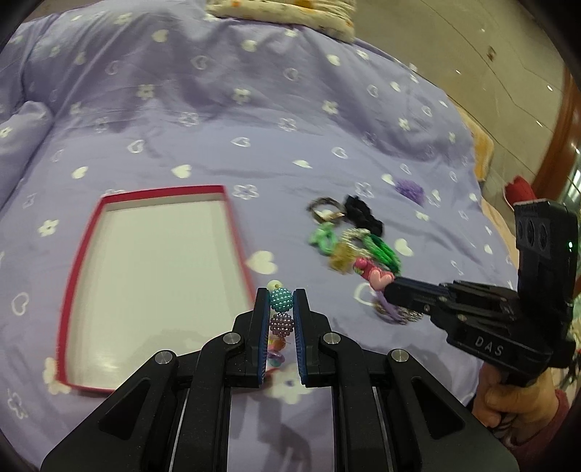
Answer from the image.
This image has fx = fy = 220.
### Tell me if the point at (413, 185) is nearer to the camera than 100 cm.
yes

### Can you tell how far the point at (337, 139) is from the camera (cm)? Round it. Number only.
55

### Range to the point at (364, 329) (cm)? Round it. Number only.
23

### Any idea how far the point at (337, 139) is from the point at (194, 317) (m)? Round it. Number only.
0.55

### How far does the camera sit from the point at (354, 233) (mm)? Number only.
335

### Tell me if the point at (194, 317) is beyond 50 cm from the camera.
no

